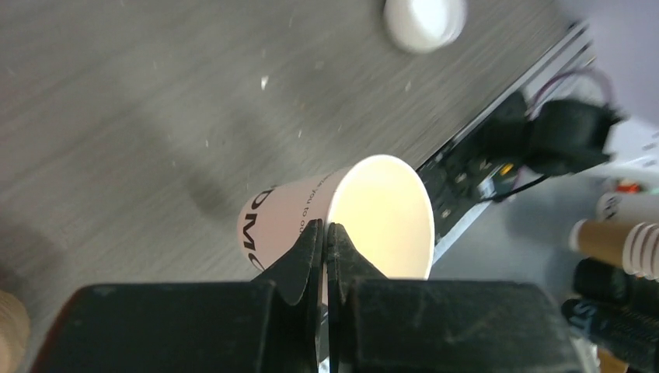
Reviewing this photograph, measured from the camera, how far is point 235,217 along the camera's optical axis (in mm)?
336

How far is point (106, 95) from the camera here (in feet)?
0.898

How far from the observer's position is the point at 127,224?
0.291 meters

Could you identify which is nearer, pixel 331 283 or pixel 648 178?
pixel 331 283

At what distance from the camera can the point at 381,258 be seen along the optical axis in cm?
20.3

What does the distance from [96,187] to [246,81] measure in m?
0.162

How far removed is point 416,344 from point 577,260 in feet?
2.704

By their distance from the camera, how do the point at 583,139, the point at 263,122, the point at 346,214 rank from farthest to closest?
the point at 583,139 → the point at 263,122 → the point at 346,214

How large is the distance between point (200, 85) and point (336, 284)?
0.283 m

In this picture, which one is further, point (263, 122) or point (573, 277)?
point (573, 277)

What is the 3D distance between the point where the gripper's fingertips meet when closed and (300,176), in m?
0.219

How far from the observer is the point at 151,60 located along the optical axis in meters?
0.286

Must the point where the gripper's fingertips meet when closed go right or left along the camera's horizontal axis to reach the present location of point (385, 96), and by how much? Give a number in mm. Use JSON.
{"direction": "right", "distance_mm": 70}

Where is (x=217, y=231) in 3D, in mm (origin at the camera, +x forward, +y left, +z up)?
(330, 109, -42)

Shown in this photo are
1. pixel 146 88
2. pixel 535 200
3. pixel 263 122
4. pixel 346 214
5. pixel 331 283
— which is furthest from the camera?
pixel 535 200

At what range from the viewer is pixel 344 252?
0.103 meters

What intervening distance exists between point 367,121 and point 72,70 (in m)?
0.283

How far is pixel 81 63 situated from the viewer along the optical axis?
26.3 cm

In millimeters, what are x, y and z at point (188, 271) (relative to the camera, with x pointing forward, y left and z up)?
(321, 135, -79)

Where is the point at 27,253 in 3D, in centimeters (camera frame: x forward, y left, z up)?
(26.1, 23.7, -5.1)

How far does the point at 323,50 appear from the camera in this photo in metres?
0.361

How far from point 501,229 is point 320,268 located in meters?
0.527

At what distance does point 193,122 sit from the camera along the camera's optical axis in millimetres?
308

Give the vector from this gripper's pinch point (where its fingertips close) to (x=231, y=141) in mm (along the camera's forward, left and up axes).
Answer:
(177, 92, 64)

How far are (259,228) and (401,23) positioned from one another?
0.298 m

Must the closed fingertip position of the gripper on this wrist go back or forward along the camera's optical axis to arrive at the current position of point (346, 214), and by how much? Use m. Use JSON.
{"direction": "forward", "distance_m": 0.049}
